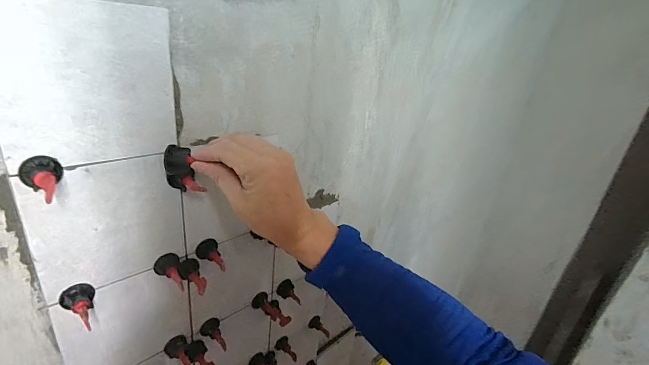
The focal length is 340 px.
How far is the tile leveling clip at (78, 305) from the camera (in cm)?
36.1
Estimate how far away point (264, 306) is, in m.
0.576
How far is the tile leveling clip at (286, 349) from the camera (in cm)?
68.4
